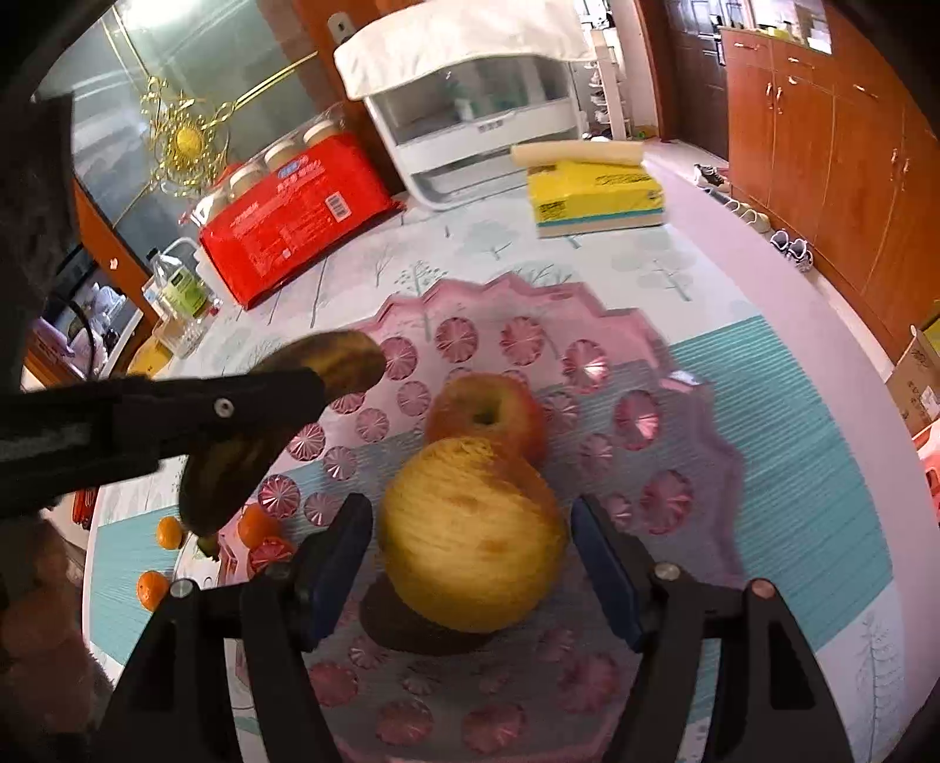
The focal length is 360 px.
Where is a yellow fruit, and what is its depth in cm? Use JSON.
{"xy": [471, 526], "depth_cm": 8.2}
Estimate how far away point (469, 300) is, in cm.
22.1
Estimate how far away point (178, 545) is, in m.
0.262
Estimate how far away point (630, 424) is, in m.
0.165
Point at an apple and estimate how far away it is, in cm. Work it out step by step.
Location: (494, 406)
Edge pixels: (433, 401), (546, 426)
Apparent size = √((546 − 433)² + (426 − 401)²) = 116 px
Physical size ≈ 5.8 cm
Distance from the camera = focal length × physical size / apparent size = 360 × 5.8 / 116 = 18.0 cm
